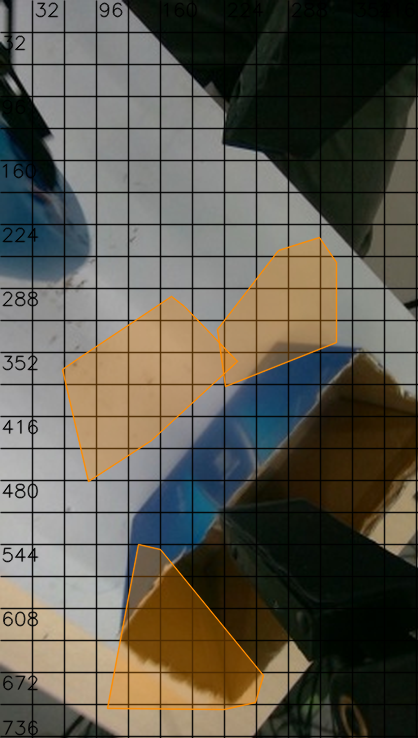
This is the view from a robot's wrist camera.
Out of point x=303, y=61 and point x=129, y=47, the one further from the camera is point x=129, y=47.
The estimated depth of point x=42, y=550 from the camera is 0.384 m.
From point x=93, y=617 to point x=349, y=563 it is 0.427 m.
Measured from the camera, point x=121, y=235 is 0.377 m away.
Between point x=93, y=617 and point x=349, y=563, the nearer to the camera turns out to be point x=349, y=563.
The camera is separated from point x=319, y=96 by 0.077 m.
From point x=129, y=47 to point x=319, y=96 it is 0.401 m.
